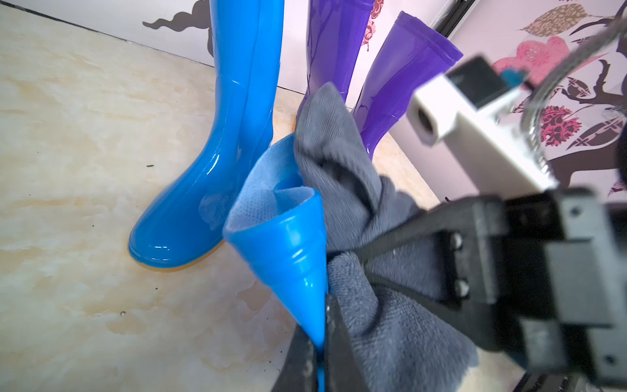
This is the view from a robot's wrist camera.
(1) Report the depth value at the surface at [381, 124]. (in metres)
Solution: Roughly 0.395 m
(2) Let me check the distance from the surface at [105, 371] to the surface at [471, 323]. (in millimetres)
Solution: Roughly 254 mm
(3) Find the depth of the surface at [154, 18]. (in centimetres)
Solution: Roughly 45.0 cm
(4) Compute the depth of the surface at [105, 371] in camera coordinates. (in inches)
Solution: Roughly 6.6 in
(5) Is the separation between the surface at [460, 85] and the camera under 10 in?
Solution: Yes
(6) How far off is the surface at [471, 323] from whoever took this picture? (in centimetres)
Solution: Roughly 10.3 cm
